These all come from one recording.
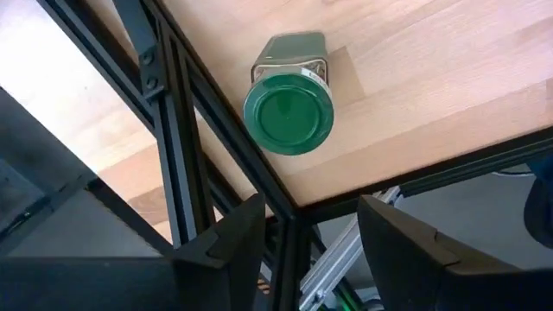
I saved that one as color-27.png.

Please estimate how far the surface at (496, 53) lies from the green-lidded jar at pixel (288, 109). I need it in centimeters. Estimated: 18.7 cm.
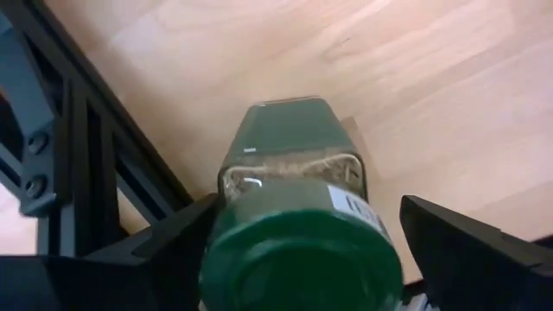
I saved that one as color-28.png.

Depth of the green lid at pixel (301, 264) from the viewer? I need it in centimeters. 5.5 cm, roughly.
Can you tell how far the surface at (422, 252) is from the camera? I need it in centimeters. 9.0 cm, roughly.
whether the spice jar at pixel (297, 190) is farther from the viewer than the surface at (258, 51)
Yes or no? No
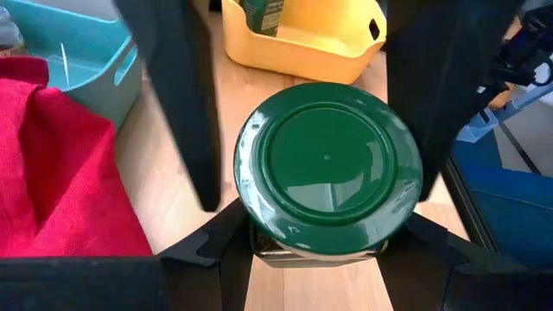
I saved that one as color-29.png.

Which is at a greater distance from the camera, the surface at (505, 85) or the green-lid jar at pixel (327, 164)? I think the surface at (505, 85).
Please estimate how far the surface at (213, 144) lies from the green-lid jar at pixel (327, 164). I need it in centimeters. It comes to 2.8 cm.
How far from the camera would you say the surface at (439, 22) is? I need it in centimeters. It's roughly 6.7 cm from the lens.
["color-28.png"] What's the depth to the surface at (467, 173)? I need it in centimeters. 17.1 cm from the camera.
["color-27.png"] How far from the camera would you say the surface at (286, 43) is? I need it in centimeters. Looks like 18.5 cm.
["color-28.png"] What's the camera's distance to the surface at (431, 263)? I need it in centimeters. Maybe 8.6 cm.
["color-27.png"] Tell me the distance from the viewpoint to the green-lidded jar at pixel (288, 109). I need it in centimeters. The green-lidded jar at pixel (288, 109) sits about 13.3 cm away.
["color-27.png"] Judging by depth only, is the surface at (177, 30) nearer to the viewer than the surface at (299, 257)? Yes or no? Yes
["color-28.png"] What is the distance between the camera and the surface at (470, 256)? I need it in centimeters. Estimated at 7.1 cm.
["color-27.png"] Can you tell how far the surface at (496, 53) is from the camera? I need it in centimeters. It's about 21.0 cm away.
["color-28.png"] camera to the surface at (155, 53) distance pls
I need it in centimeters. Depth: 14.4 cm.
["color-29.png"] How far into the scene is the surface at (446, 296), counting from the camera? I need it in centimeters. 6.2 cm from the camera.
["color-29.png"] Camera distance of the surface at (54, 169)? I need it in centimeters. I'd estimate 17.6 cm.
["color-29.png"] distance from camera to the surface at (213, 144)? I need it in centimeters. Approximately 6.8 cm.
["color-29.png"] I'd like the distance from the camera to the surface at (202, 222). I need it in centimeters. The surface at (202, 222) sits about 21.8 cm away.
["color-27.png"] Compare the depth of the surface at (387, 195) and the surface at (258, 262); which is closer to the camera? The closer one is the surface at (258, 262).
